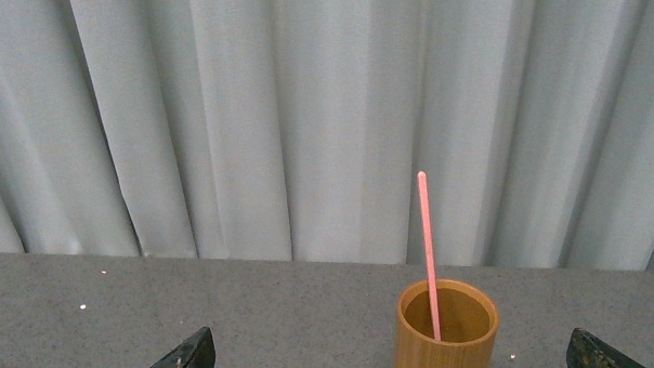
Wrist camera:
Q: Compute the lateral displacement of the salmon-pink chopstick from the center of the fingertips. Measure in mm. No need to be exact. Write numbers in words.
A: right: sixty-six millimetres
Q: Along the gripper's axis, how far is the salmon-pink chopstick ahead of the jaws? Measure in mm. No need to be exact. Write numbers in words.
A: two hundred eighteen millimetres
